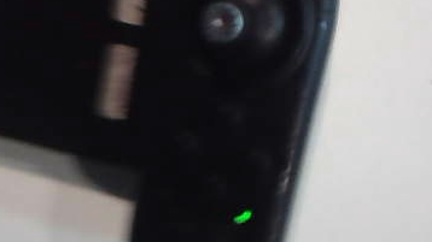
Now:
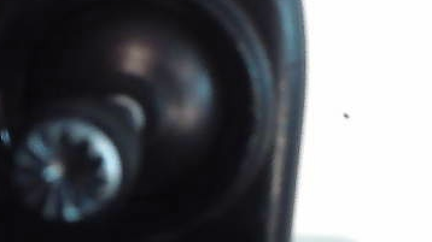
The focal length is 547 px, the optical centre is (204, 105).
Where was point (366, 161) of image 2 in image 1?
[431, 112]
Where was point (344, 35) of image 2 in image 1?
[430, 21]
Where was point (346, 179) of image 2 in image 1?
[415, 123]
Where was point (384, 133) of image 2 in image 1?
out of view
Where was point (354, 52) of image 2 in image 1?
out of view
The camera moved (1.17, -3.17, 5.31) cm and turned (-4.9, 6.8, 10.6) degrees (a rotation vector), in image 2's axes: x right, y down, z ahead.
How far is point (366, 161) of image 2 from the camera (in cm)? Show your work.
In image 1: (431, 112)
Lens distortion: small
Corrected for the turn = (431, 112) rotated by (4.9, -6.8, -10.6) degrees = (353, 31)
Shift in y = 31 - 161 = -130 px
Pixels from centre = 31 - 105 = -74 px
Depth = (focal length * move down - pixels from centre * move ahead) / shift = (547 * (-3.17) - (-74) * 5.31) / (-130) = (-1733.99 - (-392.94)) / (-130) = -1341.05 / (-130) = 10.3 cm
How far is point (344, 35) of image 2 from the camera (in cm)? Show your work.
In image 1: (430, 21)
Lens distortion: small
Corrected for the turn = (430, 21) rotated by (4.9, -6.8, -10.6) degrees = (338, -57)
Shift in y = -57 - 35 = -92 px
Pixels from centre = -57 - 105 = -162 px
Depth = (focal length * move down - pixels from centre * move ahead) / shift = (547 * (-3.17) - (-162) * 5.31) / (-92) = (-1733.99 - (-860.22)) / (-92) = -873.77 / (-92) = 9.5 cm
